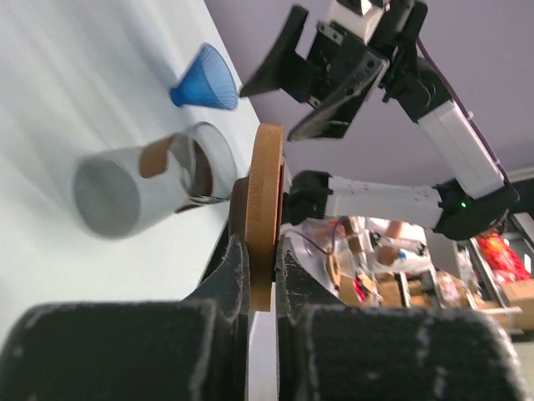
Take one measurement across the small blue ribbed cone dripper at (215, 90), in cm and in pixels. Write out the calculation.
Physical size ≈ 8.4 cm
Opposite edges: (188, 71), (236, 106)
Size in the image = sqrt((236 - 188)^2 + (106 - 71)^2) = 59 px
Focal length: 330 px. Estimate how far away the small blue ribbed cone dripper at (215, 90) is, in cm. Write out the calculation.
Distance from the camera = focal length * physical size / size in the image = 330 * 8.4 / 59 = 47.0 cm
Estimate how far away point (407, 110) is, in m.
0.449
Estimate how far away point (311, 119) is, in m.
0.351
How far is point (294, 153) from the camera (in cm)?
90.2
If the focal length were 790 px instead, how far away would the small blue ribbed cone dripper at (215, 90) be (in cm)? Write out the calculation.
Distance from the camera = focal length * physical size / size in the image = 790 * 8.4 / 59 = 112.5 cm
